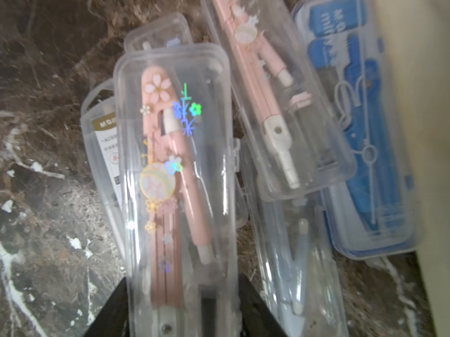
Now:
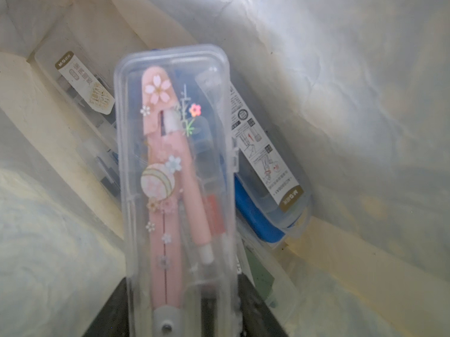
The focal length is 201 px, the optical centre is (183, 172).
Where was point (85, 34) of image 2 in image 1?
out of view
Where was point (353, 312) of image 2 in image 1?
out of view
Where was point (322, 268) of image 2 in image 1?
out of view
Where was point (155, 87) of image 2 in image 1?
moved
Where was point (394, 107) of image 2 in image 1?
out of view
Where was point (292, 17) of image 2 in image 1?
out of view
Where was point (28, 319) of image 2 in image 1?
out of view
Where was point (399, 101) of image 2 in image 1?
out of view
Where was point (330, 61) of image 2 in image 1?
out of view
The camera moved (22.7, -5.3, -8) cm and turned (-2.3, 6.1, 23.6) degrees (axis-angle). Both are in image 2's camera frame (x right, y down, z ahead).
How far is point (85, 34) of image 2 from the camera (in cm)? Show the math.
In image 1: out of view, so can't triangulate
Depth by eye ≈ 20.6 cm
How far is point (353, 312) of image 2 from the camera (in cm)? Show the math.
In image 1: out of view, so can't triangulate
Depth by eye ≈ 14.2 cm
